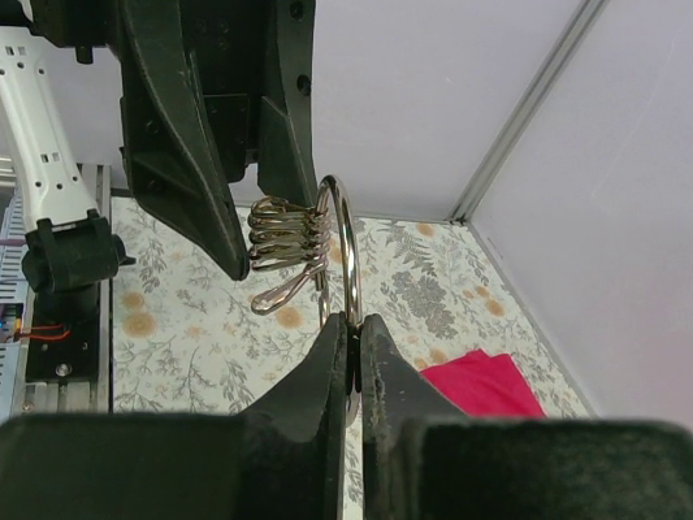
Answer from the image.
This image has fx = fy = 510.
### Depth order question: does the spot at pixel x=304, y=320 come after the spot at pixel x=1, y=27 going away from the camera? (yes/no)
yes

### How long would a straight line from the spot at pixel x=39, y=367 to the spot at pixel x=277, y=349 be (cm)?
27.6 cm

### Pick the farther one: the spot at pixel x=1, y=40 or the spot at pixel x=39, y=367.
the spot at pixel x=39, y=367

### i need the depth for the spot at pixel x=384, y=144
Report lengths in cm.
96.8 cm

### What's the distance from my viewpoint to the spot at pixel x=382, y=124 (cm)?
93.4 cm

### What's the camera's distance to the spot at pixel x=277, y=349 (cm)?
69.3 cm

